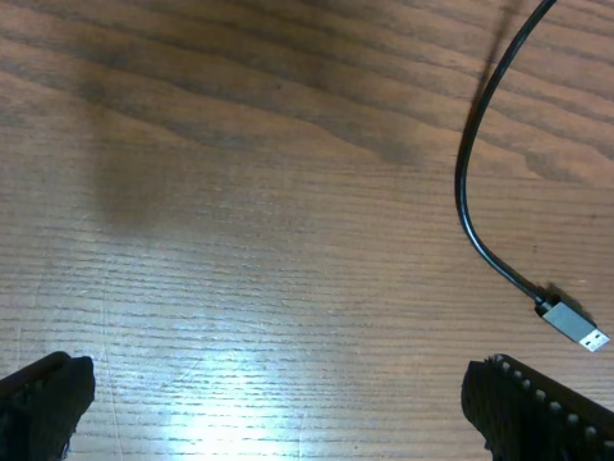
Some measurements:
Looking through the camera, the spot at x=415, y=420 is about 22.0 centimetres away.
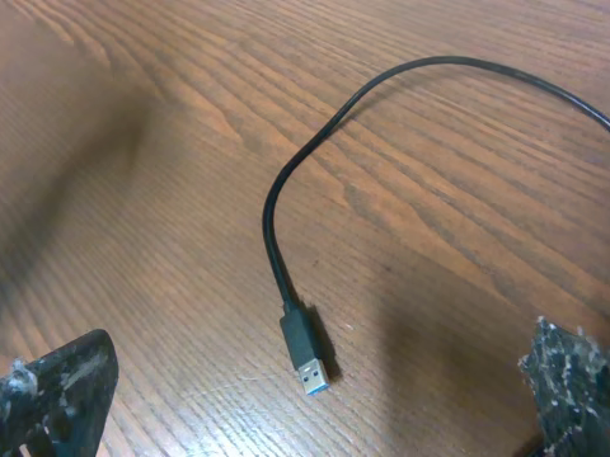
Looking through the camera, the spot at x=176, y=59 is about 32.4 centimetres away.
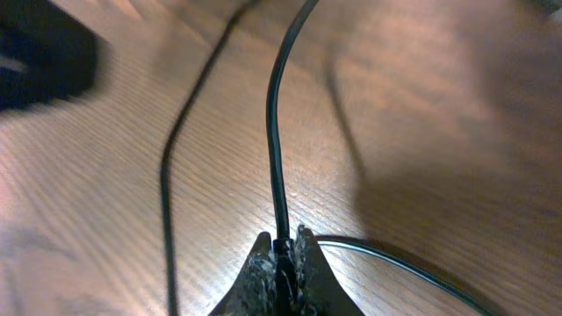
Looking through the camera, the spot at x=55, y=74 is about 6.6 centimetres away.
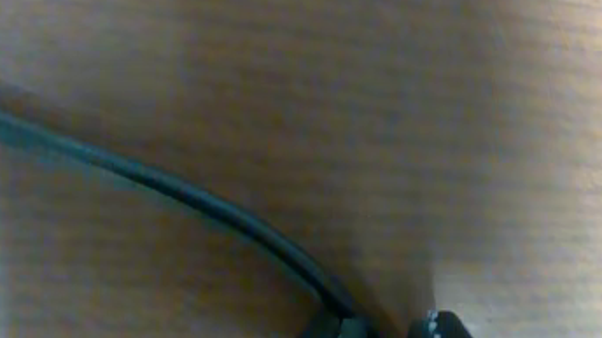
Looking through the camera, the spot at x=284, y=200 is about 9.5 centimetres away.
